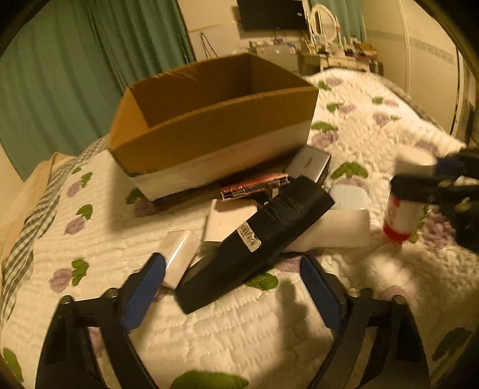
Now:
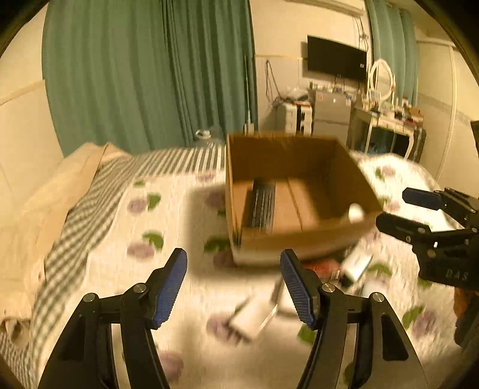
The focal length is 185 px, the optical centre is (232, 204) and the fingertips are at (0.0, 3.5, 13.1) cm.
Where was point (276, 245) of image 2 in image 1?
[170, 155]
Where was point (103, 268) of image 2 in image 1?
[45, 254]
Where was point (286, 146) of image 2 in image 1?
[192, 75]
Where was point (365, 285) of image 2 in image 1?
[332, 188]
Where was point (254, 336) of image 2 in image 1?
[177, 282]
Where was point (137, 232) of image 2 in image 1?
[72, 211]
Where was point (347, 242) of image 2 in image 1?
[291, 145]
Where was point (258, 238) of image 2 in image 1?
[129, 140]
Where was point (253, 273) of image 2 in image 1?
[178, 213]
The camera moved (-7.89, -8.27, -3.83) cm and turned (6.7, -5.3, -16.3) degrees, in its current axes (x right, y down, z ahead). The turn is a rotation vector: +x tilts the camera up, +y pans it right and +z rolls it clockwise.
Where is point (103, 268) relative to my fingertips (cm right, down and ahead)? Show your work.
In image 1: (45, 254)
Lens distortion: too large to triangulate
Depth ≈ 21.1 cm
Right of the camera ≈ -19.0 cm
Down from the camera ≈ 9.4 cm
Offset = (right, down, depth) − fingertips = (-19.0, 9.4, 21.1) − (0.0, 3.5, 13.1) = (-19.0, 5.9, 8.0) cm
Between the fingers? no
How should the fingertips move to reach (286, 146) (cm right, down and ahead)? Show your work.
In image 1: (192, 75)
Lens distortion: too large to triangulate
Depth ≈ 31.0 cm
Right of the camera ≈ 9.6 cm
Down from the camera ≈ -10.5 cm
Offset = (right, down, depth) − fingertips = (9.6, -10.5, 31.0) − (0.0, 3.5, 13.1) = (9.6, -14.0, 17.9) cm
Between the fingers? no
